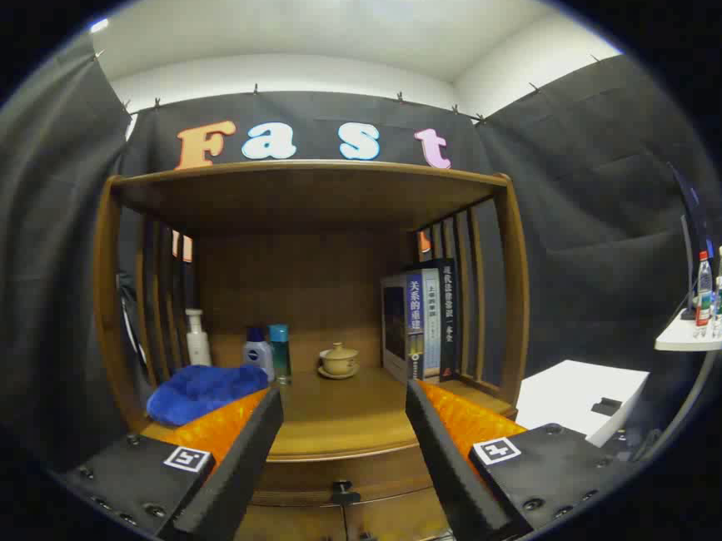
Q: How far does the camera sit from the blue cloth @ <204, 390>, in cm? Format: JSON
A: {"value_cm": 34.0}
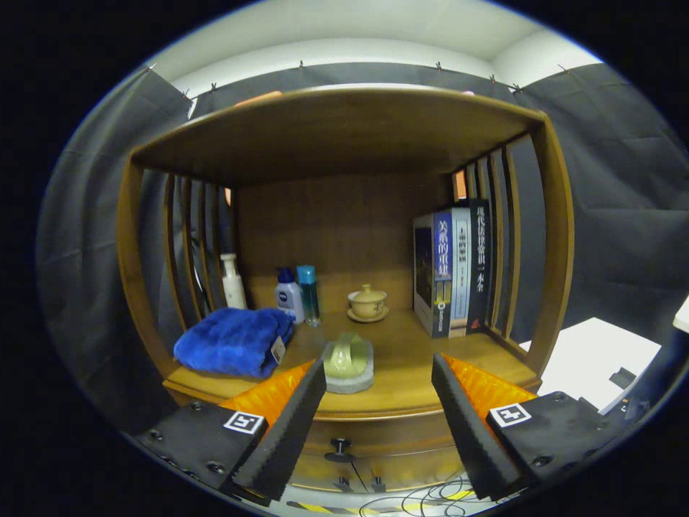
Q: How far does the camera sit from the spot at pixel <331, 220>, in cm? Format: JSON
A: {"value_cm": 57.7}
